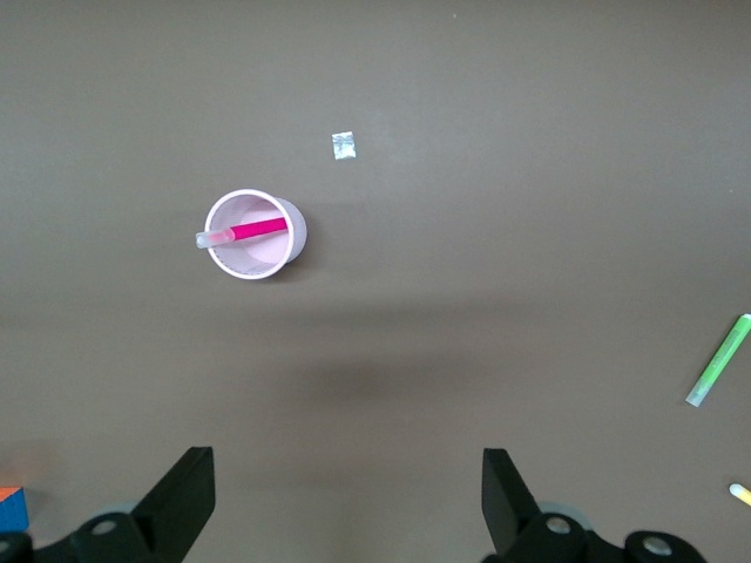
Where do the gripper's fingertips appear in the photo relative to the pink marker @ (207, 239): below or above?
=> below
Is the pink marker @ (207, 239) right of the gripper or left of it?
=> left
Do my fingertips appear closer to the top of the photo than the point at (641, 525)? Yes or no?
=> yes
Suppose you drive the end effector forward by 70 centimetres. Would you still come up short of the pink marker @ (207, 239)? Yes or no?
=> no
